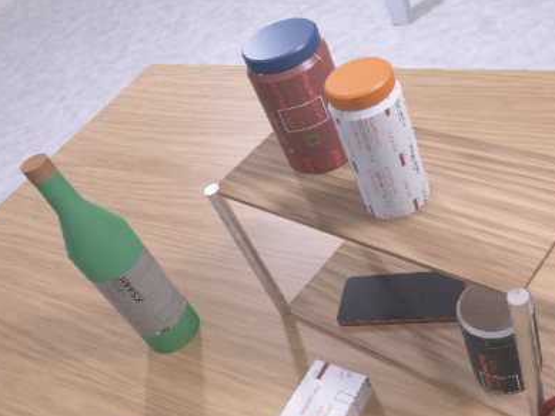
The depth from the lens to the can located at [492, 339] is five hundred sixty-one millimetres.
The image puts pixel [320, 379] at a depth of seven hundred four millimetres.
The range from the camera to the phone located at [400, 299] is seven hundred sixty-two millimetres.
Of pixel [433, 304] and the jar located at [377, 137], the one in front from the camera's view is the jar located at [377, 137].
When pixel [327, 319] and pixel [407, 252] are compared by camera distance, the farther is pixel [327, 319].
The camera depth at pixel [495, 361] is five hundred eighty-four millimetres.
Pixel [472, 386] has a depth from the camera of six hundred forty-seven millimetres.
